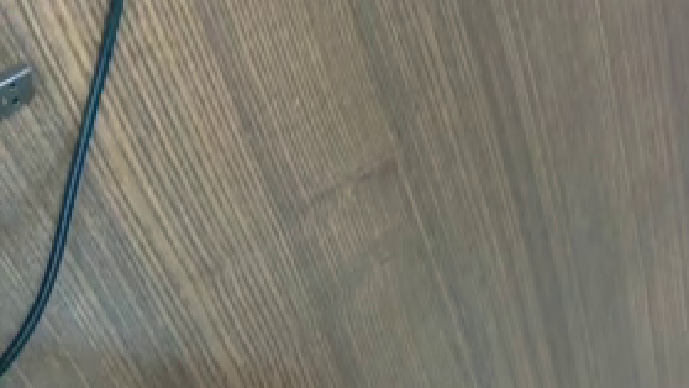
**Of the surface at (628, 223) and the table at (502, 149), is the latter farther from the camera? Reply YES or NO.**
NO.

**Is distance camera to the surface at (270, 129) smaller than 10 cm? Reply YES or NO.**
NO.

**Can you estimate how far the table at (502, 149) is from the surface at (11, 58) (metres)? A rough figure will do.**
Around 0.20 m, point to point.

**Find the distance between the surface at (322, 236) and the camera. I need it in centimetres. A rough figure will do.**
Maybe 29 cm.

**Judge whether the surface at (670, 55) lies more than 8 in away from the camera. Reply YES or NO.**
YES.

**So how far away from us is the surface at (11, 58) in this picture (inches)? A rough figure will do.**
About 8 in.

